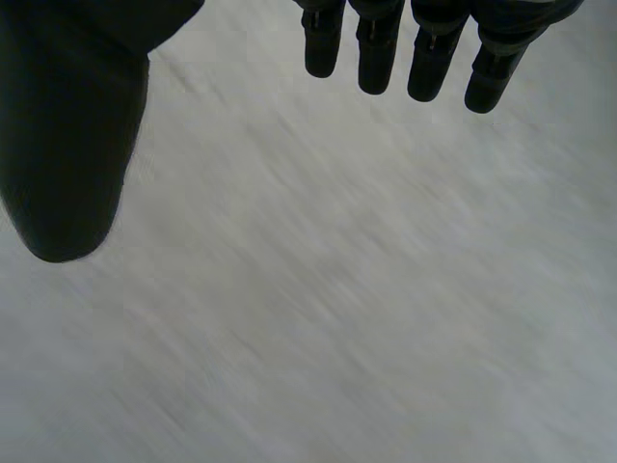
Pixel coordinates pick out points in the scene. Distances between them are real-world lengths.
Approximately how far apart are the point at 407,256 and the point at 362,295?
0.113m

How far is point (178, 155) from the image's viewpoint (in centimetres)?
56.1

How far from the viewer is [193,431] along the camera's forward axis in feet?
1.820

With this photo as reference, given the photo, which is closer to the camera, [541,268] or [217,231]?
[217,231]

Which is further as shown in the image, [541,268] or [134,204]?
[541,268]

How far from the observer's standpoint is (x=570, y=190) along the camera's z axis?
2.724 ft

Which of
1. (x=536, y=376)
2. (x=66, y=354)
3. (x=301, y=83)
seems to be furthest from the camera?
(x=536, y=376)

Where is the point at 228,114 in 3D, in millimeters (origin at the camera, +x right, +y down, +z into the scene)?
(-119, -176, 587)

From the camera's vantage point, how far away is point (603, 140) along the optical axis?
2.862 feet

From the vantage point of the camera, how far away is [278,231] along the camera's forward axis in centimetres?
60.7

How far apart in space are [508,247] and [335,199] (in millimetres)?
392

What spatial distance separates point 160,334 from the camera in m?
0.544

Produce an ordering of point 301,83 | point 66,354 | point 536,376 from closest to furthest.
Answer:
point 66,354, point 301,83, point 536,376

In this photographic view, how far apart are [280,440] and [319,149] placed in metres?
0.472

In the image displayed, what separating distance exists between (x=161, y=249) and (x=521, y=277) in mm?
692

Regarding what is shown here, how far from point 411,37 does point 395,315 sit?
512 millimetres

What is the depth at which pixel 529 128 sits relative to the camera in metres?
0.796

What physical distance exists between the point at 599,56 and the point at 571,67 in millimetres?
100

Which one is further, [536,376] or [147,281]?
[536,376]

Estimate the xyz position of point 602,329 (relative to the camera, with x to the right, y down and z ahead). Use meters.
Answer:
(0.671, 0.228, 0.849)

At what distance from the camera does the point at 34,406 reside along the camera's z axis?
491 millimetres

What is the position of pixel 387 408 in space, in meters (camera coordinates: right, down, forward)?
(0.144, 0.316, 0.662)

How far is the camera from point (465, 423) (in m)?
0.716
